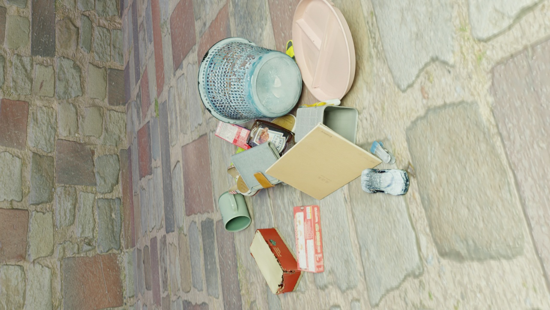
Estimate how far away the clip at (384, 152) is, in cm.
74.4
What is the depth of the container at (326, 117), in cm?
84.2
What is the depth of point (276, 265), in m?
0.98
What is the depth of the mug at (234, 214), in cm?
119.8
